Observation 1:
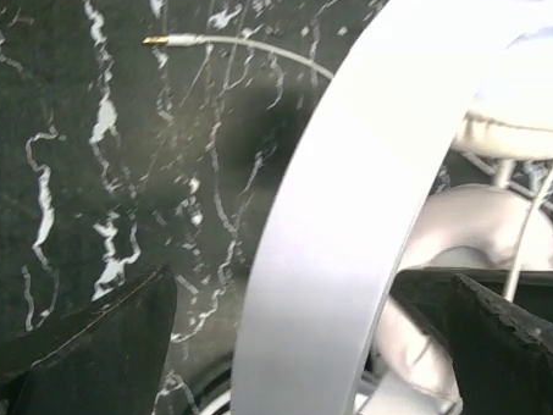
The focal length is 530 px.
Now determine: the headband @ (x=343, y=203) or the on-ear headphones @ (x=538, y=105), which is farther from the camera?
the on-ear headphones
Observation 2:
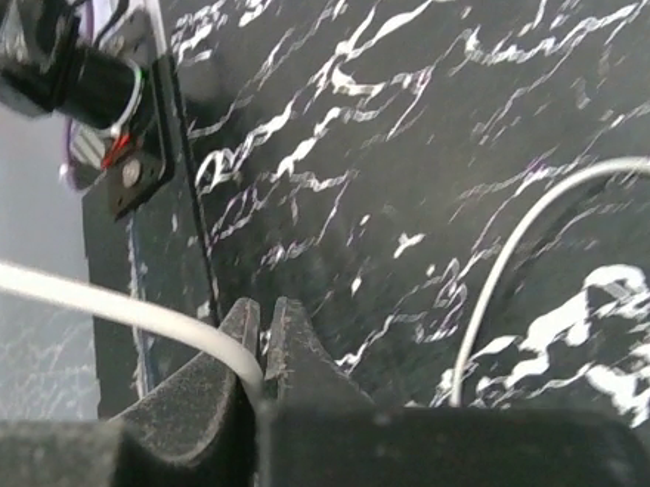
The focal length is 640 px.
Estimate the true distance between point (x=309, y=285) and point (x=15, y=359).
13.1 inches
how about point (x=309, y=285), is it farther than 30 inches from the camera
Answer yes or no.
no
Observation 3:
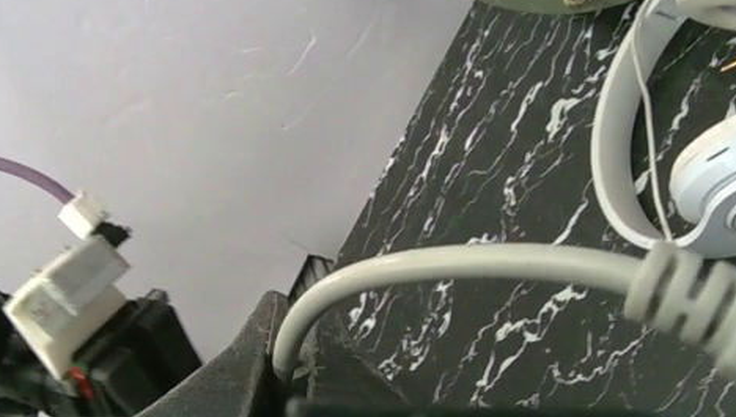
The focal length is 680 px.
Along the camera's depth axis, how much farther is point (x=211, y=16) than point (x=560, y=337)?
10.8 inches
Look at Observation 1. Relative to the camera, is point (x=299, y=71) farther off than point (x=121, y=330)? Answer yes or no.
yes
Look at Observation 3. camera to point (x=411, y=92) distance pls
34.7 inches
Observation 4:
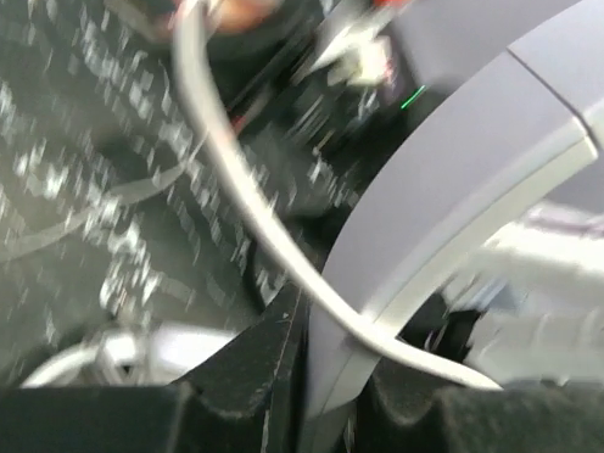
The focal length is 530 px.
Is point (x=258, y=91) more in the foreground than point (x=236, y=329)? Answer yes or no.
yes
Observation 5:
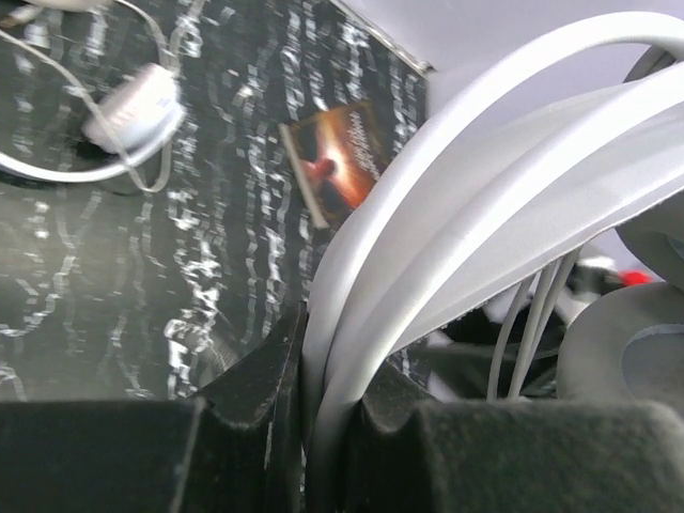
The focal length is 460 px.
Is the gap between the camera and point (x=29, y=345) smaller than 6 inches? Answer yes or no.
no
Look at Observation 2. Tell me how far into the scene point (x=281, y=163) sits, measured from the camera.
15.4 inches
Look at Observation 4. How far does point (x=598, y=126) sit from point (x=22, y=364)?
19.6 inches
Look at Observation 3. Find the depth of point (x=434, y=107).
32.0 inches
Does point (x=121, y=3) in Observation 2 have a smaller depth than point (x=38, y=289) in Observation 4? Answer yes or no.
no
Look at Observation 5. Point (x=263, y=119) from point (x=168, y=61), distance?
5.3 inches
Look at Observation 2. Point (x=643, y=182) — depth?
9.9 inches
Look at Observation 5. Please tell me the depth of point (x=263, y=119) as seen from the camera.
22.6 inches
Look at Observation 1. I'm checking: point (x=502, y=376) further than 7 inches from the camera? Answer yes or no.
no
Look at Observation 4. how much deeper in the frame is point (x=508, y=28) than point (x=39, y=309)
8.2 inches
